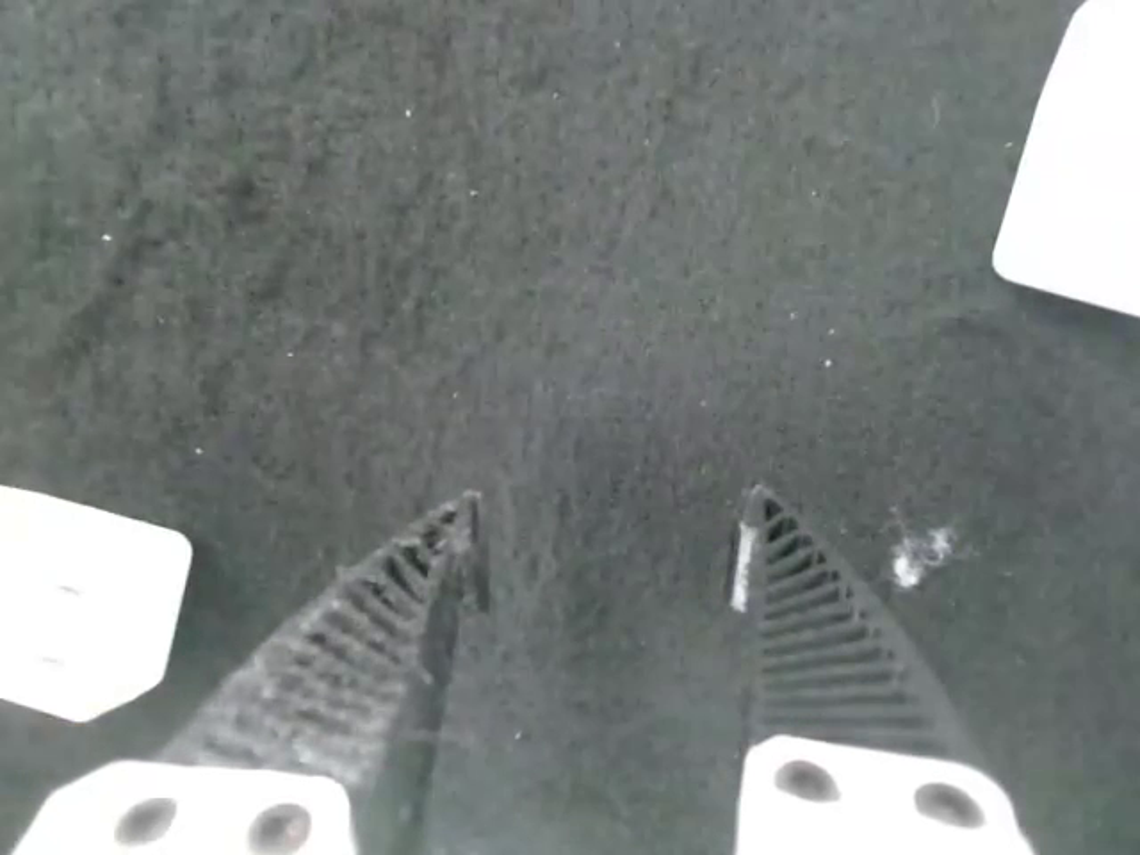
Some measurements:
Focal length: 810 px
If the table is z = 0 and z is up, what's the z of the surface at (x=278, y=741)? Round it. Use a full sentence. Measured up from the table, the surface at (x=278, y=741) is at 6cm.
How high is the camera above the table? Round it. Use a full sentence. The camera is 14cm above the table.
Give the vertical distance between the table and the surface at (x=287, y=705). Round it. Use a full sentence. Relative to the table, the height of the surface at (x=287, y=705) is 6cm.
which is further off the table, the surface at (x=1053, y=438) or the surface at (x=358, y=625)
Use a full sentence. Of the surface at (x=1053, y=438) and the surface at (x=358, y=625), the surface at (x=358, y=625) is higher.
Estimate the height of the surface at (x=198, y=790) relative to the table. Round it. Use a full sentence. The surface at (x=198, y=790) is 7cm above the table.
